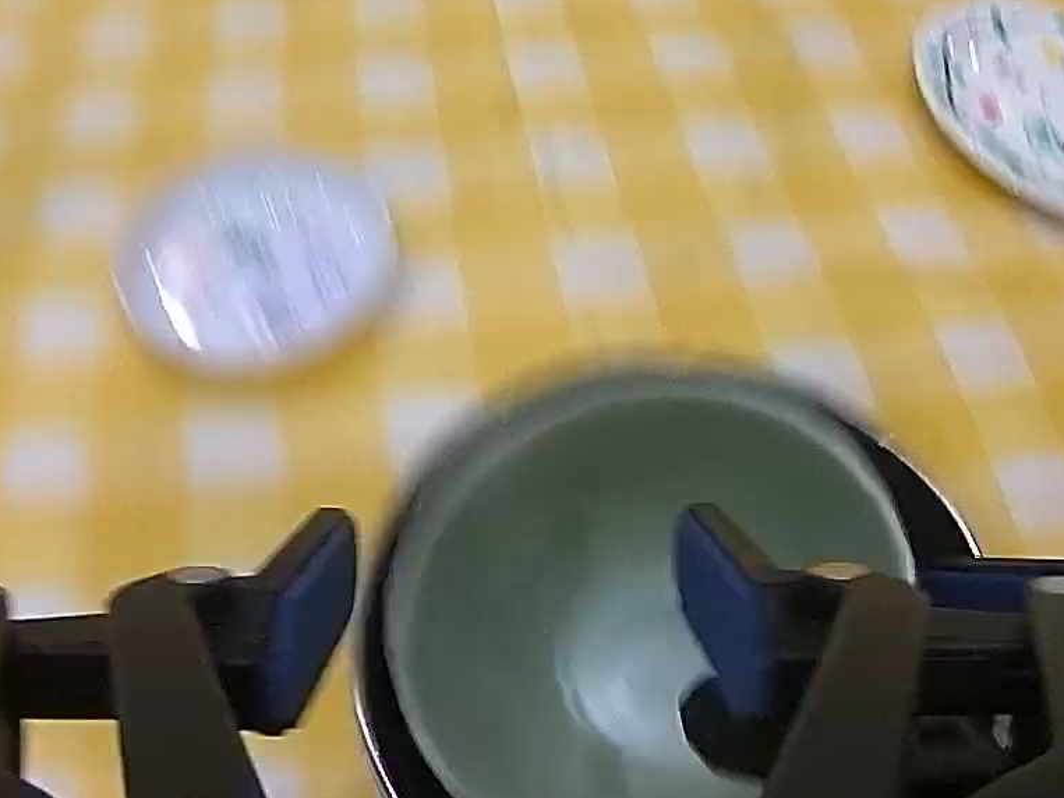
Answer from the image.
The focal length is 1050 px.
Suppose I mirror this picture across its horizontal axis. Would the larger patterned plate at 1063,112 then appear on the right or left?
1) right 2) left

1

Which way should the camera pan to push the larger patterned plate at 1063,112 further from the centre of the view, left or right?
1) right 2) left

2

